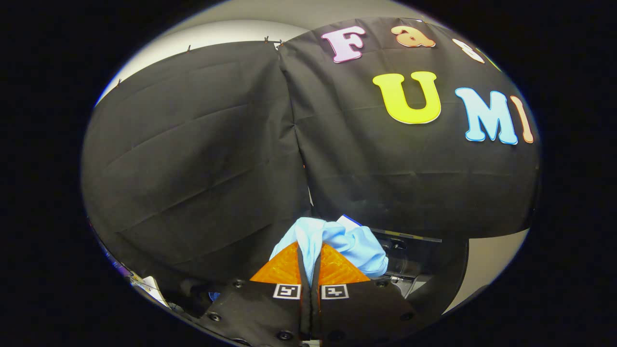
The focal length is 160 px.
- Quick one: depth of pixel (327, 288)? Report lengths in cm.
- It's roughly 7 cm from the lens.
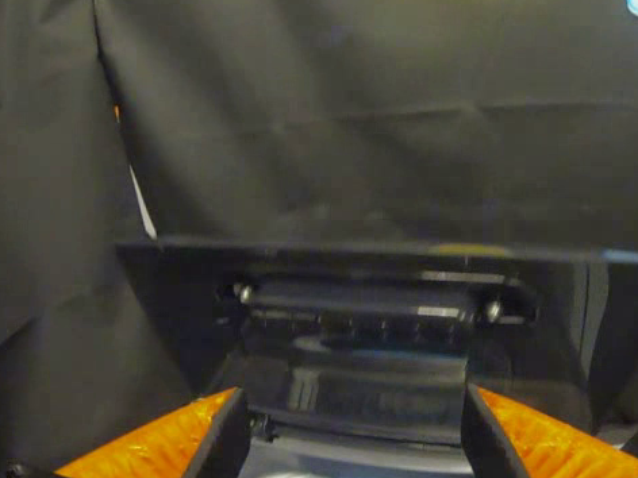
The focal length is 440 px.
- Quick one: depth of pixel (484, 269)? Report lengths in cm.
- It's roughly 23 cm from the lens.
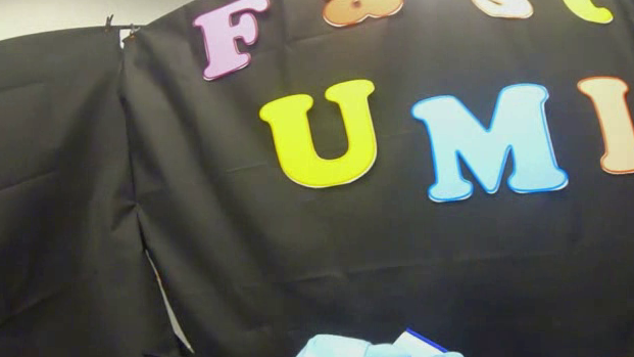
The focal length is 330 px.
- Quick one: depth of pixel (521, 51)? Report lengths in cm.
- It's roughly 69 cm from the lens.
